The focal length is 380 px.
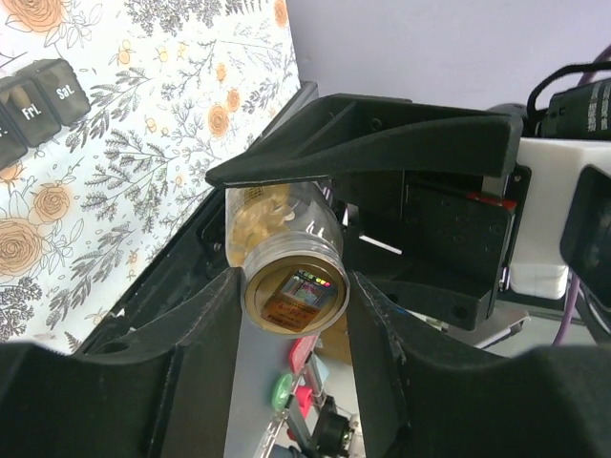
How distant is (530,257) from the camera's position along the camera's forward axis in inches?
6.50

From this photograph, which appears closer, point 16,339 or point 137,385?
point 137,385

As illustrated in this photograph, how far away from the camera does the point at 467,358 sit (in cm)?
6.5

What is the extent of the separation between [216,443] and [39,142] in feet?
0.787

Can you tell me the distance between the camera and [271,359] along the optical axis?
70.9 centimetres

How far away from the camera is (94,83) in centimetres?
29.9

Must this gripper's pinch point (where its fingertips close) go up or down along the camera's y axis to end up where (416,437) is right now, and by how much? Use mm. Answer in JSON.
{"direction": "down", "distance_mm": 19}

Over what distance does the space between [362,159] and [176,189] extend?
298mm

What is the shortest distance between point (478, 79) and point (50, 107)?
1.838 feet

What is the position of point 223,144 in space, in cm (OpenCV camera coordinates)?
(-9.3, -11.0, 46.8)

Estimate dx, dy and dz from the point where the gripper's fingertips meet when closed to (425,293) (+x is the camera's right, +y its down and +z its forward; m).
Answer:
(0.061, 0.011, 0.027)

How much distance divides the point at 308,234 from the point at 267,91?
458mm

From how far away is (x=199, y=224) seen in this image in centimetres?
45.1

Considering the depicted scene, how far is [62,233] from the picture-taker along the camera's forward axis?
29.4 centimetres

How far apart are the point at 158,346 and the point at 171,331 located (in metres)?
0.011

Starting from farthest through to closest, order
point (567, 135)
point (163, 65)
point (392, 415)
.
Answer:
1. point (163, 65)
2. point (567, 135)
3. point (392, 415)

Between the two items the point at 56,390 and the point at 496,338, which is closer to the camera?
the point at 56,390

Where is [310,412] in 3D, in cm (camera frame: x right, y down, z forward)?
(3.4, 47.8, 98.9)

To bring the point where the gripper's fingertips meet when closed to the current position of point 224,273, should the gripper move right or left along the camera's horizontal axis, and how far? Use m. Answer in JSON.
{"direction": "left", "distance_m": 0.025}

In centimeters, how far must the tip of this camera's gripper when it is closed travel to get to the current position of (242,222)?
3.0

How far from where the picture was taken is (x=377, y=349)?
0.090m

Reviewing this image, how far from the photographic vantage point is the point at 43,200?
0.909 feet

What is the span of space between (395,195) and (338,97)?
0.057 m

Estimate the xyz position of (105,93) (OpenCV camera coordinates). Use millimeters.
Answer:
(-161, -116, 310)

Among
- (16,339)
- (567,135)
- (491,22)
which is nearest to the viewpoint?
(567,135)

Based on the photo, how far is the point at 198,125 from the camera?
41.9cm

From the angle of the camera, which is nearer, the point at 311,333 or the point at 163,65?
the point at 311,333
